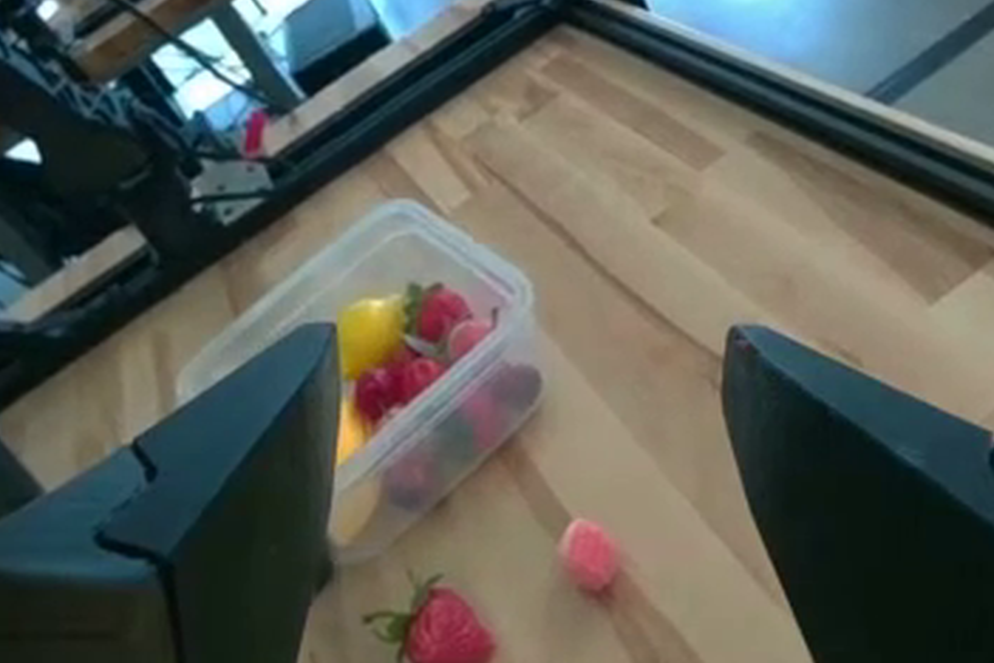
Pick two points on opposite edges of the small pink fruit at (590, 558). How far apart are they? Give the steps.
True size ≈ 2.7 cm
Endpoints: (572, 521), (605, 587)
Size in pixels = √((605 - 572)² + (587 - 521)²) = 74 px
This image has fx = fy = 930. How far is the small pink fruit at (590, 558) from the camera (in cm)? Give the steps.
Distance from the camera = focal length × true size / size in pixels = 930 × 2.7 / 74 = 33.9 cm
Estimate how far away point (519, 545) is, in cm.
40.3
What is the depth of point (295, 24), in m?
2.37
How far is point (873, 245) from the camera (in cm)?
43.4
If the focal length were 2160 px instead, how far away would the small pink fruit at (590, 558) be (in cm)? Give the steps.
Distance from the camera = focal length × true size / size in pixels = 2160 × 2.7 / 74 = 78.8 cm
